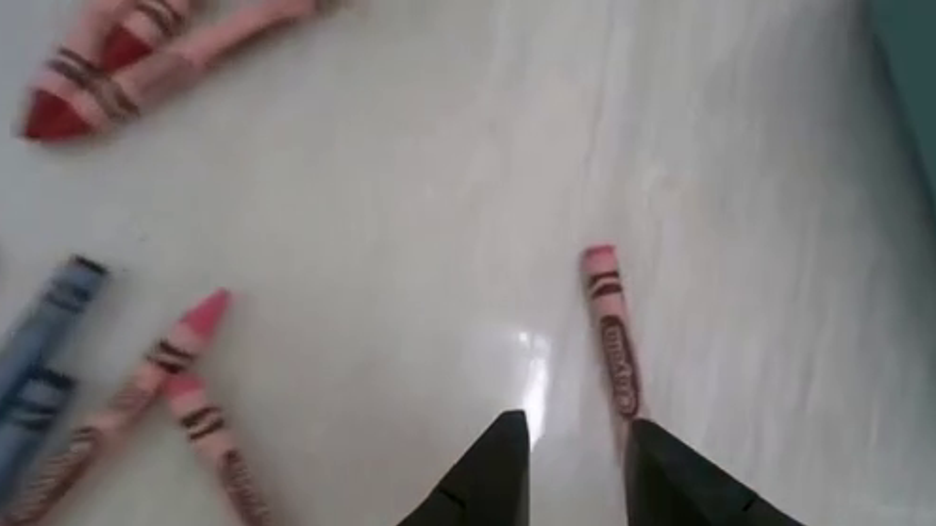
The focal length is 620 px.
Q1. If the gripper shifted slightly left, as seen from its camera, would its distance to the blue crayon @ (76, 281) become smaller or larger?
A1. Smaller

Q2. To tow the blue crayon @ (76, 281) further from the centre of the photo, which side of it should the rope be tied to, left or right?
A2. Left

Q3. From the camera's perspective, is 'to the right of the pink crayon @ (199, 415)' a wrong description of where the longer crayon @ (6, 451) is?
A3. Yes

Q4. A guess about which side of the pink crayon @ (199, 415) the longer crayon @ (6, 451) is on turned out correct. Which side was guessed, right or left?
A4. Left

